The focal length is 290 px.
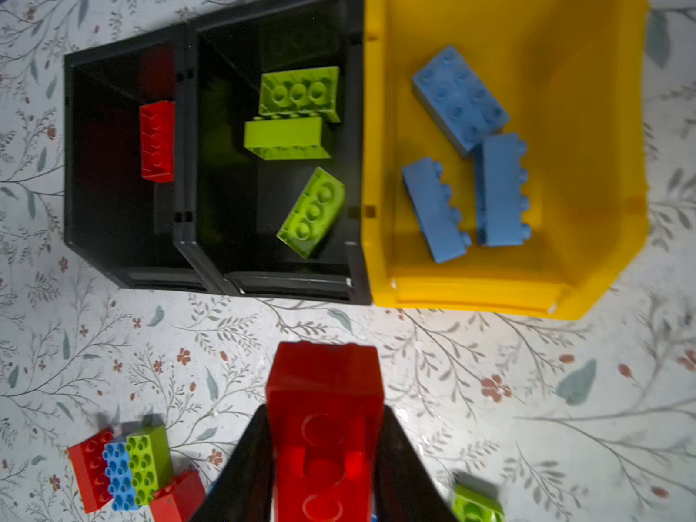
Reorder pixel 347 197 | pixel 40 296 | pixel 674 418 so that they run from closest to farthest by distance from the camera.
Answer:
pixel 347 197, pixel 674 418, pixel 40 296

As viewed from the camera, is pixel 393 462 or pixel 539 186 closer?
pixel 393 462

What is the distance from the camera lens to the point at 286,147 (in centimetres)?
21.9

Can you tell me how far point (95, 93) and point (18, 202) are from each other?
245mm

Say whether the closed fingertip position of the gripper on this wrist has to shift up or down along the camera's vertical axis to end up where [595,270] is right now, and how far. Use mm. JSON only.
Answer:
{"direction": "up", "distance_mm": 45}

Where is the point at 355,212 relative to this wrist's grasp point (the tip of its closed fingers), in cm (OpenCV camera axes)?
(1.0, -7.4, 6.5)

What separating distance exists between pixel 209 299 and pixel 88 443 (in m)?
0.19

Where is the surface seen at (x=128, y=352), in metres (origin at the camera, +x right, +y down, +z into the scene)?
(-0.237, 0.092, 0.301)

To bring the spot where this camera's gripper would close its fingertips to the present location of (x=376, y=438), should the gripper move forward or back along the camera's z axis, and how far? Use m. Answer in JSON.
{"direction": "back", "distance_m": 0.021}

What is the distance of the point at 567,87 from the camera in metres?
0.17

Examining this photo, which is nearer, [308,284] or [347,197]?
[347,197]

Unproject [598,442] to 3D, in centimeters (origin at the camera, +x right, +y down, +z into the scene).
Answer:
(16.5, 11.2, 20.7)

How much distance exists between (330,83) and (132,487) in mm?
396

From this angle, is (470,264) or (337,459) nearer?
(337,459)

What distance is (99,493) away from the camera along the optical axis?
0.28 m

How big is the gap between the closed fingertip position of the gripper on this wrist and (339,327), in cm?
15.0

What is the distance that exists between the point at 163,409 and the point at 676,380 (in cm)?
41.1

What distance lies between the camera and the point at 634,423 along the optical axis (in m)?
0.20

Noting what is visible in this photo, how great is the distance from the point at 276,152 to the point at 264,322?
0.14 metres

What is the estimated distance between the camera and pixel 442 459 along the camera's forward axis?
230 mm

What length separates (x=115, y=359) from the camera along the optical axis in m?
0.30

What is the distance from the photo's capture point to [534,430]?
21.5cm

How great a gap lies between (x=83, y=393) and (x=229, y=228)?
28.5 centimetres

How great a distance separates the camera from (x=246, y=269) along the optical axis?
24.2 cm

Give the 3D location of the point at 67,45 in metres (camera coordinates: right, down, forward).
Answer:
(-0.332, -0.238, 0.318)

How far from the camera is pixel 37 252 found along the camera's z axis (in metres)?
0.33

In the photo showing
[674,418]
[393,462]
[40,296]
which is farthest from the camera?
[40,296]
